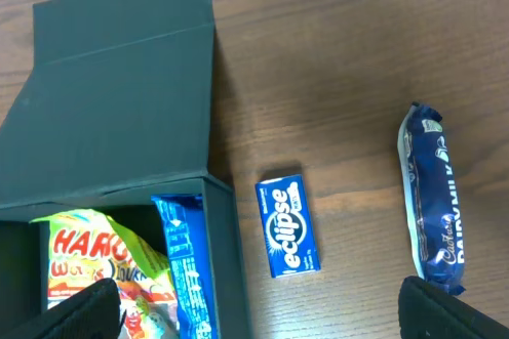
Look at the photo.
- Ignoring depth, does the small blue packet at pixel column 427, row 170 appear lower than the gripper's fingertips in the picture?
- no
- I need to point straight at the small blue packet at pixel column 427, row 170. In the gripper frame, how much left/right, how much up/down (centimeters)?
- 12.8 centimeters to the right; 2.3 centimeters down
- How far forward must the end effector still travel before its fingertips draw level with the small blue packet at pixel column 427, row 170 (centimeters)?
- 15.9 centimeters
